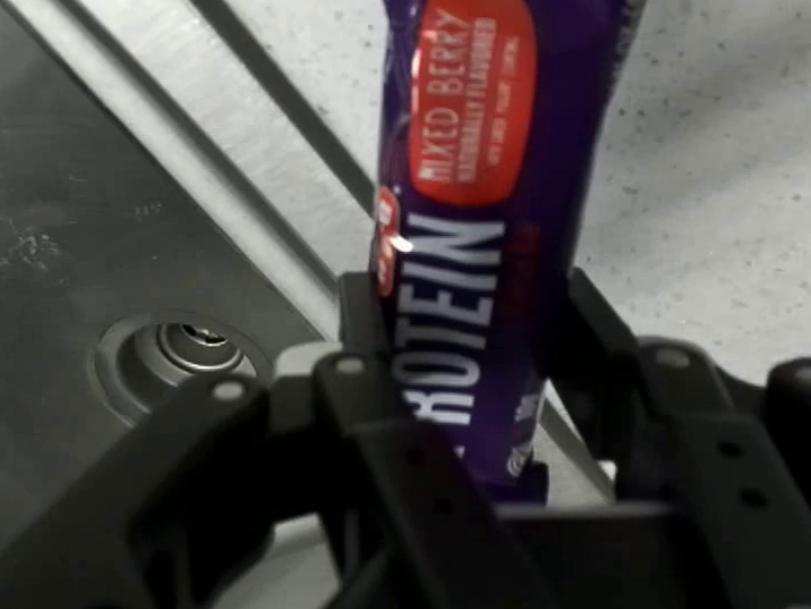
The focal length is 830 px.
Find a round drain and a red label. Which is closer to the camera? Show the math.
Round drain: at (155, 352), depth ≈ 51.8 cm
Red label: at (472, 70), depth ≈ 12.3 cm
Depths: 12.3 < 51.8
Closer to the camera: red label
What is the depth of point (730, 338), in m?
0.256
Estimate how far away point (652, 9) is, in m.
0.200
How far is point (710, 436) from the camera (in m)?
0.099
